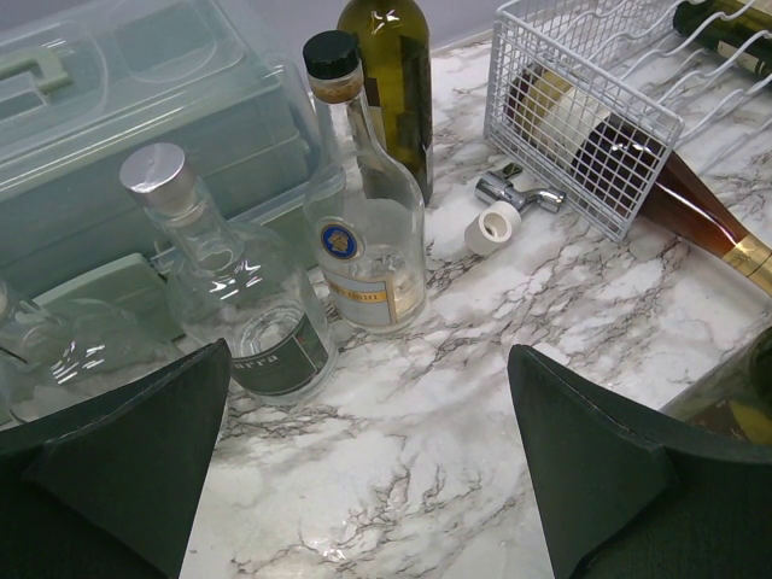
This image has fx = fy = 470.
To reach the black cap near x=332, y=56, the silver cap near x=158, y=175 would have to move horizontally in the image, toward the right.
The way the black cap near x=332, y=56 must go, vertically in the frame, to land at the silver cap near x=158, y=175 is down.
